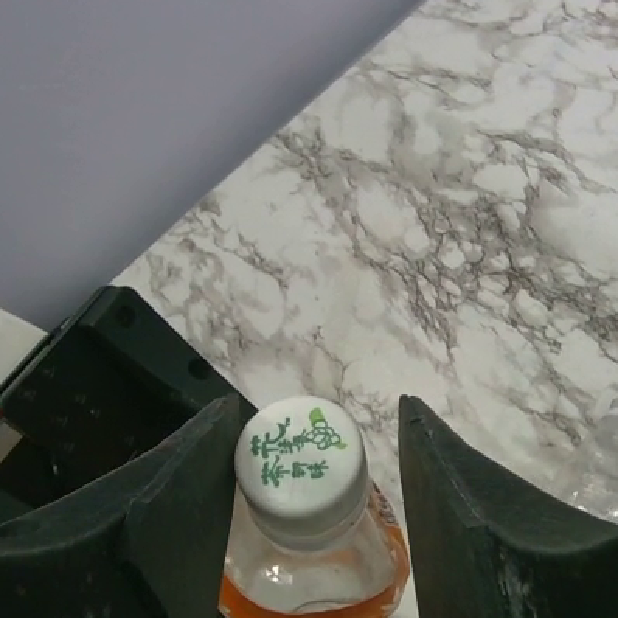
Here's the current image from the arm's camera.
Prompt: A gripper starting at the camera moves straight at a fixed speed. Which of the whitish round plastic cap at [302, 475] or the bottle at [606, 482] takes more time to reach?
Response: The bottle

Prompt: Shifting the whitish round plastic cap at [302, 475] which way, left or right in the camera view, would widen the horizontal gap between it and the bottle at [606, 482]?
Response: Left

Prompt: If the camera image is displayed rotated a half-turn, which side, right or left, would the bottle at [606, 482] be on relative to the whitish round plastic cap at [302, 475]?
Response: Left

